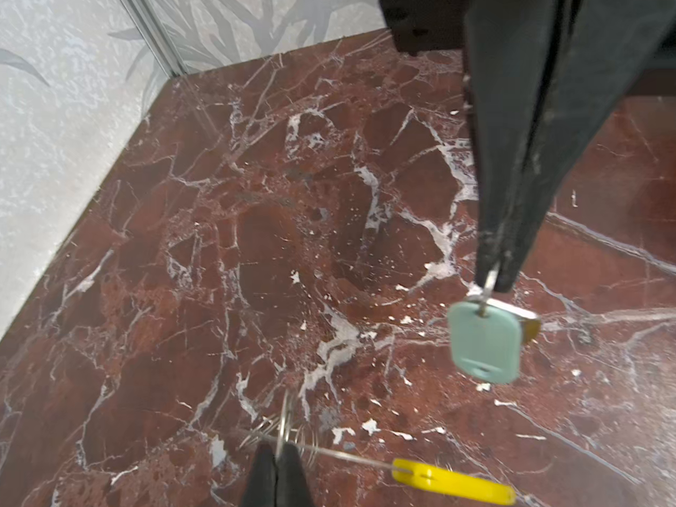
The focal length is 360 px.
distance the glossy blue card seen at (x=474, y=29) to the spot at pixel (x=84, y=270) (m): not found
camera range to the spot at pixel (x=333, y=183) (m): 0.410
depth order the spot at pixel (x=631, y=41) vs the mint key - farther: mint key
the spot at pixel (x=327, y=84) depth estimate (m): 0.518
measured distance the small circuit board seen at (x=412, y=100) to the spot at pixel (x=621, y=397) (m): small circuit board not visible
